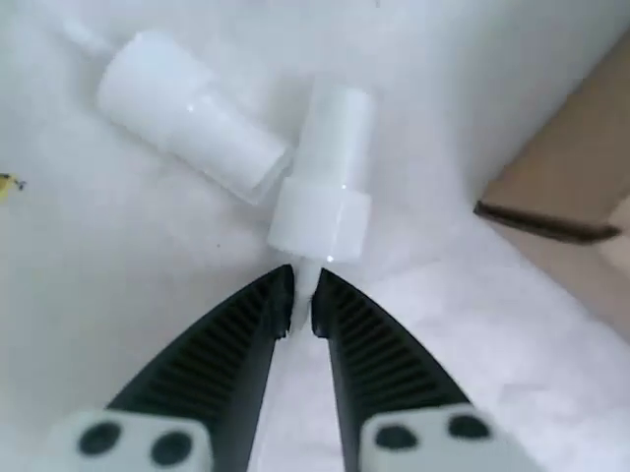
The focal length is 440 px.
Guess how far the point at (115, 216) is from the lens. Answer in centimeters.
14.7
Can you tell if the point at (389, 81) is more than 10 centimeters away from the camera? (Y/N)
Y
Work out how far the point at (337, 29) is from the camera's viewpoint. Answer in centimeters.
14.3
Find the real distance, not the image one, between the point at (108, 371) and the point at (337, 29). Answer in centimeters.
13.9
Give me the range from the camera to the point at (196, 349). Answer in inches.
4.0
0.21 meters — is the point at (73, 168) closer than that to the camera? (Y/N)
Y
